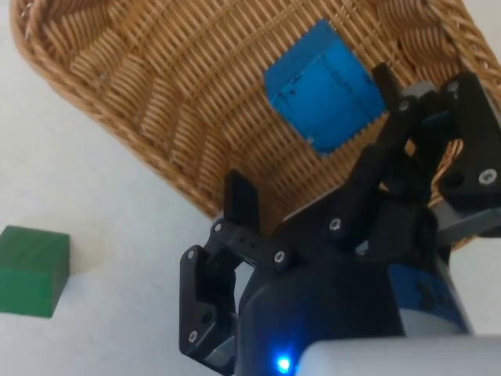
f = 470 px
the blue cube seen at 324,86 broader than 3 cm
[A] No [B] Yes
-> B
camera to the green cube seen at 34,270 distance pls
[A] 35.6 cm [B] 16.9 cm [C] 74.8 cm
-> A
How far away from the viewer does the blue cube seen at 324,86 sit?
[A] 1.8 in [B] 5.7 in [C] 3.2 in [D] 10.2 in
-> D
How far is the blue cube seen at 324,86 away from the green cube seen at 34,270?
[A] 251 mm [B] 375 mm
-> A
